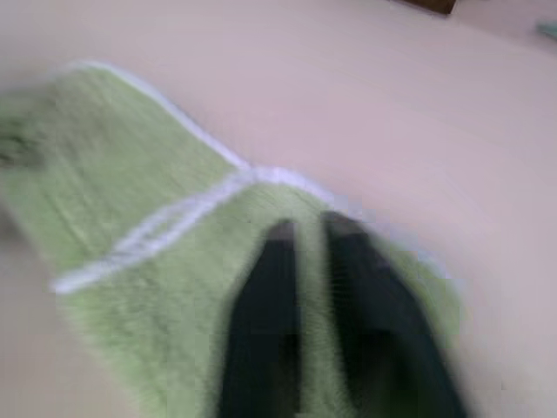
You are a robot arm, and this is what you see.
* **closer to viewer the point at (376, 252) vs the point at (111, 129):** The point at (376, 252)
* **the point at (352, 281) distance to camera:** 6.6 cm
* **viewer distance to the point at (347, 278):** 6.8 cm
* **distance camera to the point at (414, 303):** 6.5 cm
